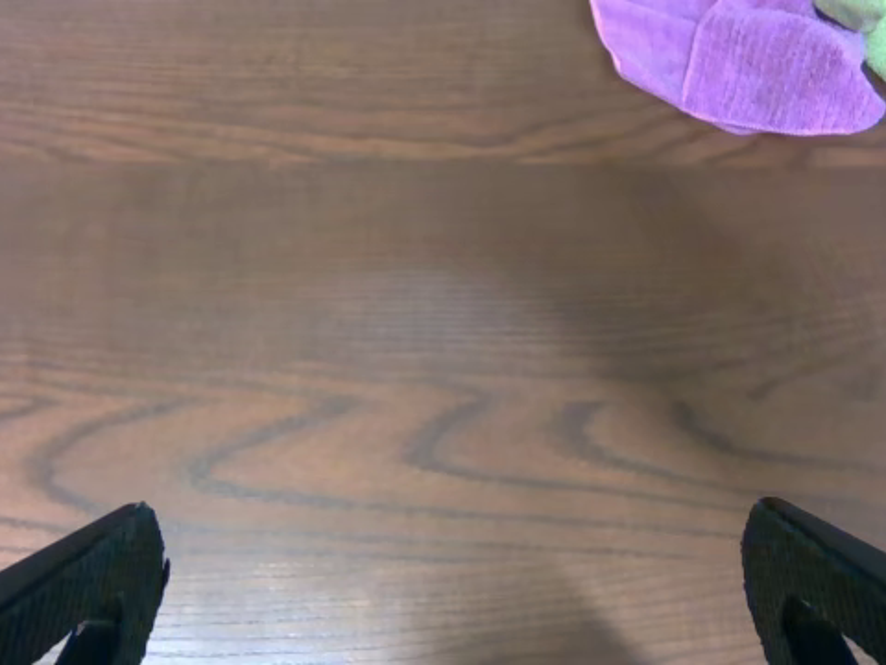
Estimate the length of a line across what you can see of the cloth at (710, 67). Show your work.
True size: about 16.1 cm
Edges: (617, 67), (859, 67)
Size in the image = 859 - 617 = 242 px
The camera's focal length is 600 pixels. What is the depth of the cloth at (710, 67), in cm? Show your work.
Distance = focal length * true size / size in the image = 600 * 16.1 / 242 = 39.9 cm
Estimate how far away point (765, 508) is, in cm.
9.0
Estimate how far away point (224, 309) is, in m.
0.404
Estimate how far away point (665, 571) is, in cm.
35.6
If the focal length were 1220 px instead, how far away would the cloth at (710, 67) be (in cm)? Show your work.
Distance = focal length * true size / size in the image = 1220 * 16.1 / 242 = 81.2 cm
